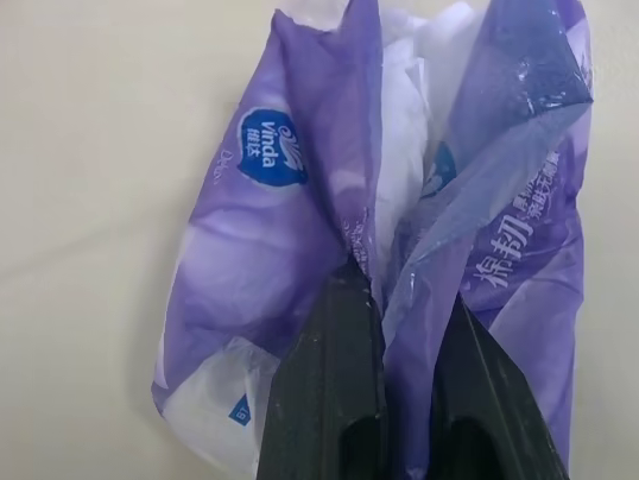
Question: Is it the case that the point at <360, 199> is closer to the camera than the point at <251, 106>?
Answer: yes

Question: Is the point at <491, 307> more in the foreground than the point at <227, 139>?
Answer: yes

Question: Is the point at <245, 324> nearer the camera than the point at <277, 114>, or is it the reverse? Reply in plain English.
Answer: Measured from the camera, the closer of the point at <245, 324> and the point at <277, 114> is the point at <245, 324>.

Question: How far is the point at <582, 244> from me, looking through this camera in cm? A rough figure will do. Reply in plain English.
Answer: Seen from the camera, the point at <582, 244> lies at a depth of 10 cm.

